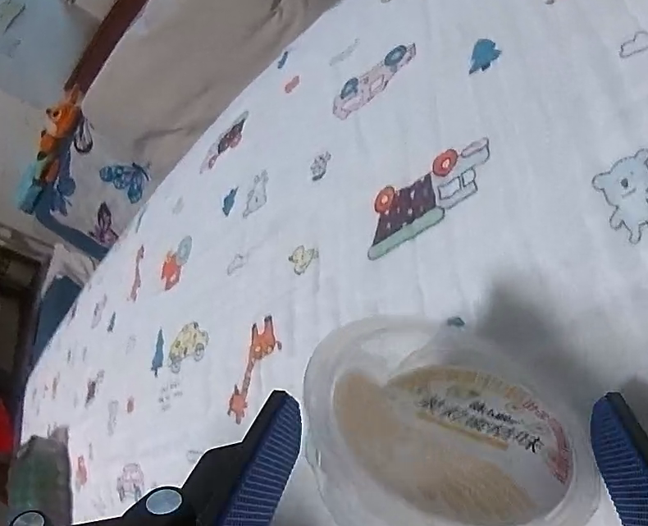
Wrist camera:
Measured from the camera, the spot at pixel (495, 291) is 14.4 centimetres away.
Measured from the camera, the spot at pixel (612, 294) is 11.5 centimetres away.
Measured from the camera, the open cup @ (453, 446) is 10.2 centimetres away.
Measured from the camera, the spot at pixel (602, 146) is 13.1 centimetres away.
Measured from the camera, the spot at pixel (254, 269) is 25.6 centimetres away.
